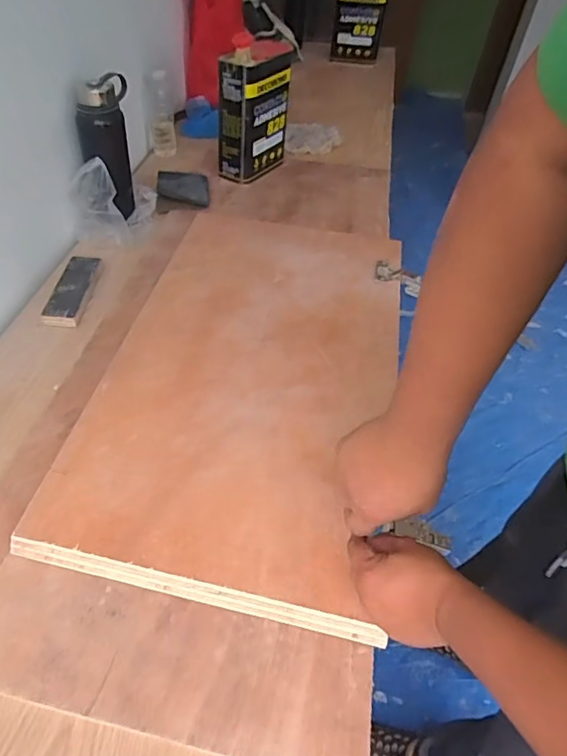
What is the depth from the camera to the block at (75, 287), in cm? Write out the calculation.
Edges: (90, 257), (56, 326)
Real span across the line of sight ≈ 13.5 cm
Span in pixels = √((90 − 56)² + (326 − 257)²) = 77 px
Focal length ≈ 510 px
Distance = focal length × real span ÷ span in pixels = 510 × 13.5 ÷ 77 = 89.4 cm
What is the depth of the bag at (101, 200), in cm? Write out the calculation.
Edges: (70, 196), (157, 196)
Real span across the line of sight ≈ 16.8 cm
Span in pixels = 157 − 70 = 87 px
Distance = focal length × real span ÷ span in pixels = 510 × 16.8 ÷ 87 = 98.5 cm
